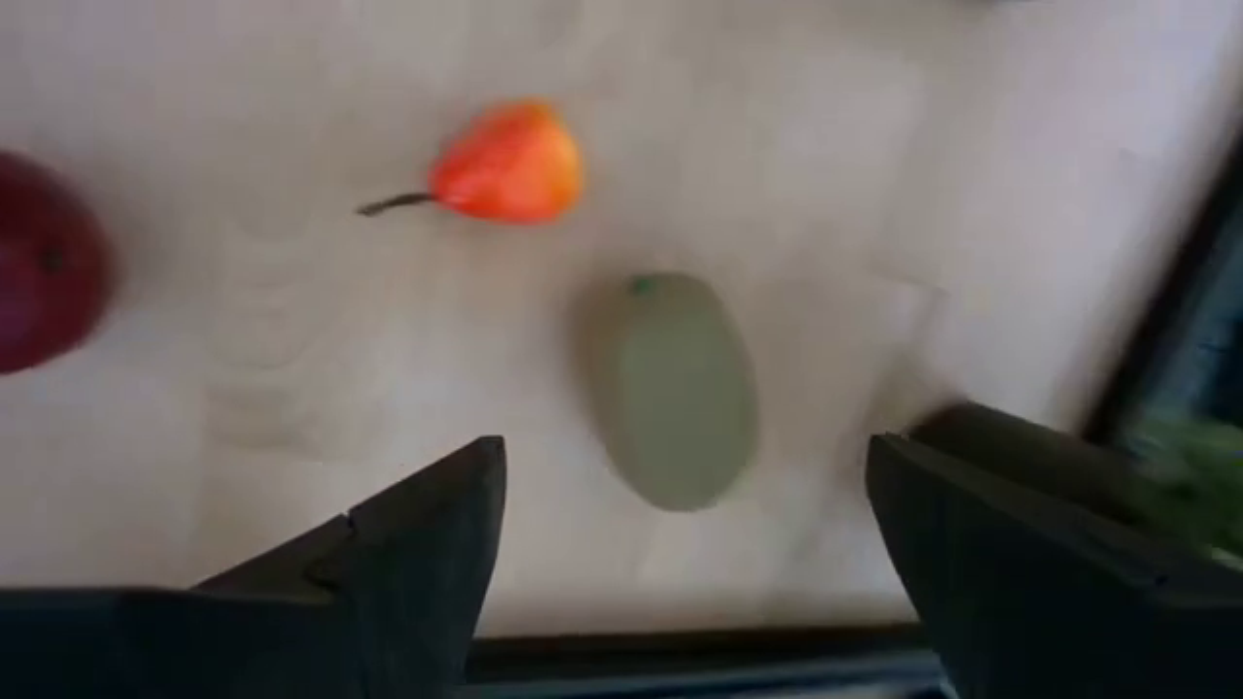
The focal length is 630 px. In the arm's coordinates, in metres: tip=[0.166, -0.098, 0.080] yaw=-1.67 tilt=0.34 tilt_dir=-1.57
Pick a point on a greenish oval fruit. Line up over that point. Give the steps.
Greenish oval fruit: pixel (674, 391)
Going straight down, the gripper lands at: (561, 324)
Offset right in the picture ≈ 0.022 m
Offset up in the picture ≈ -0.011 m
Picture right, in the arm's axes = (cos(yaw), sin(yaw)) = (cos(-1.67), sin(-1.67)) = (-0.099, -0.995)
Picture up, in the arm's axes = (-sin(yaw), cos(yaw)) = (0.995, -0.099)
Move = offset right × picture right + offset up × picture up = 0.022 × (-0.099, -0.995) + (-0.011) × (0.995, -0.099) = (-0.013, -0.021) m
Target = tip + move = (0.166, -0.098) + (-0.013, -0.021) = (0.153, -0.119) m
Distance to move = √((-0.013)² + (-0.021)²) = 0.025 m
Lined up before the move (within 0.02 m)? 0.025 ≥ 0.02, so no
